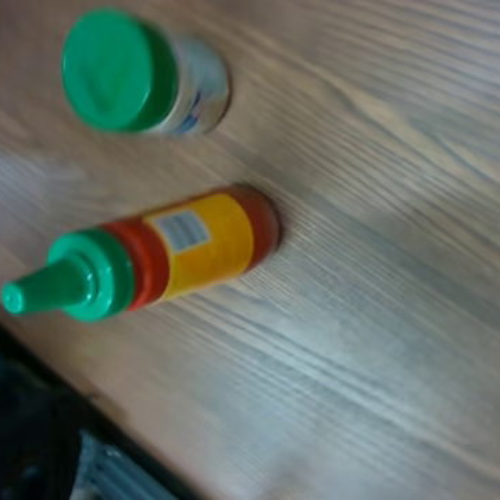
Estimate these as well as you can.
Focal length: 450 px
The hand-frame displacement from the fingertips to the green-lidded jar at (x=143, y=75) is nine centimetres left, six centimetres up and nineteen centimetres forward.
